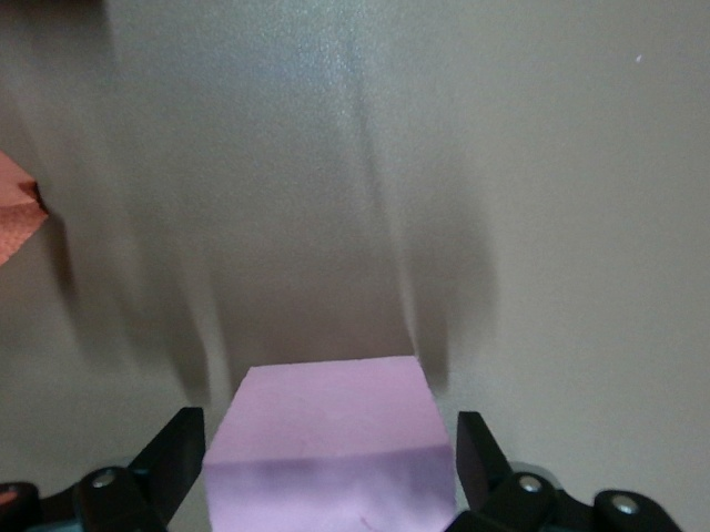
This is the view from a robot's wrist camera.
If you packed items into a bag while scanning the picture left to right, would the pink block near (330, 438) go in after the orange block near (17, 216)?
Answer: yes
A guess about which side of the orange block near (17, 216) the pink block near (330, 438) is on turned out incorrect. Which side was guessed, right or left?
Answer: left
